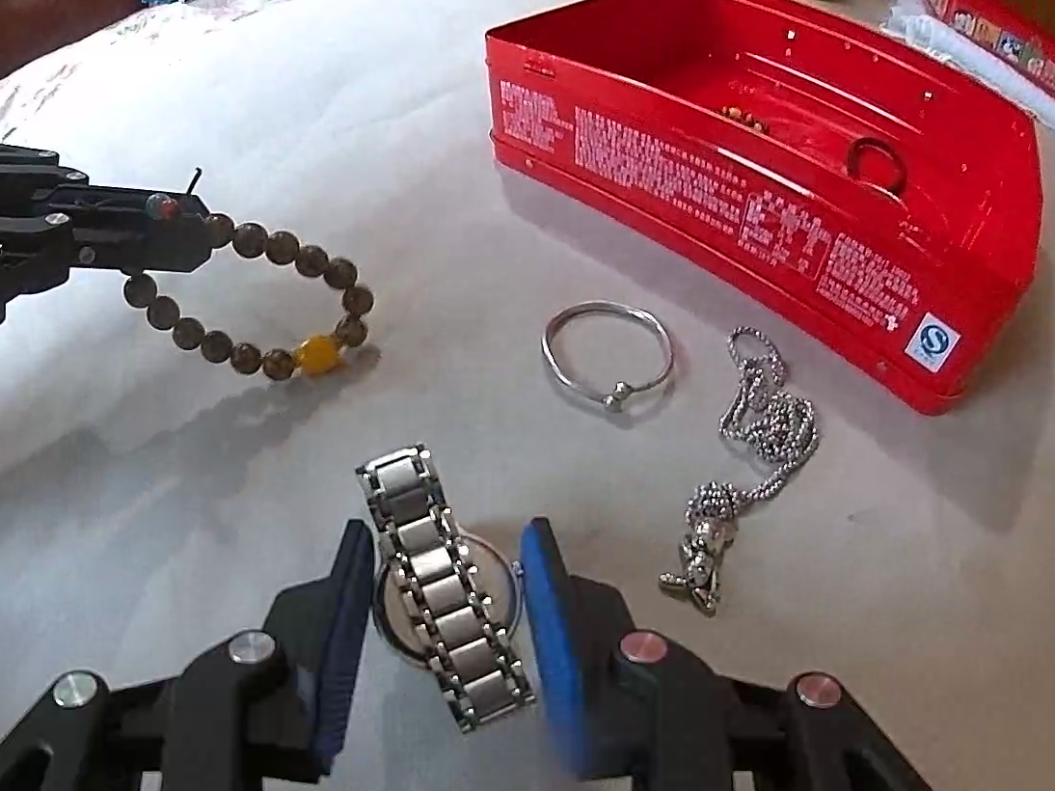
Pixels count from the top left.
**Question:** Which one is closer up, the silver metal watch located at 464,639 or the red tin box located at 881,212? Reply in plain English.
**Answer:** That's the silver metal watch.

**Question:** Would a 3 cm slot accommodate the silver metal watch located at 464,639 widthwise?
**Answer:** yes

